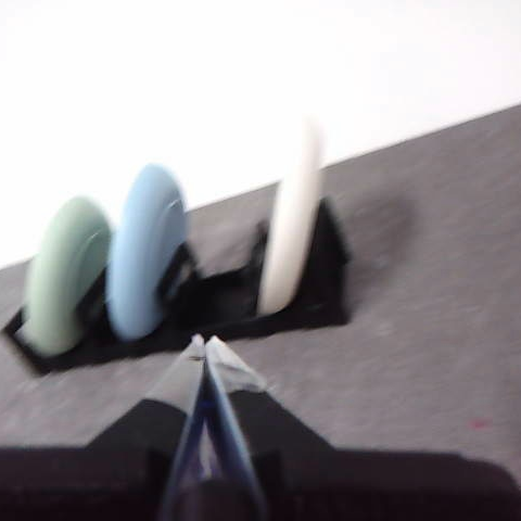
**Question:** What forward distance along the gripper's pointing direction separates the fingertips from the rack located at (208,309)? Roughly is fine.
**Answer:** 39 centimetres

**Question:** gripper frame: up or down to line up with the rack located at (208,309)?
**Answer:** Down

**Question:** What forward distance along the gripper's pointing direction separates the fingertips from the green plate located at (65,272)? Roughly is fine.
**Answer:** 37 centimetres

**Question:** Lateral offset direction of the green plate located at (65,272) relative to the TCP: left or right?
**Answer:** Left

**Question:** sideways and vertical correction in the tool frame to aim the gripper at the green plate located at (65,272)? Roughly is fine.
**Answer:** Left: 15 centimetres, then down: 13 centimetres

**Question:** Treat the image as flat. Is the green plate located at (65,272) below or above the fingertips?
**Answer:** Above

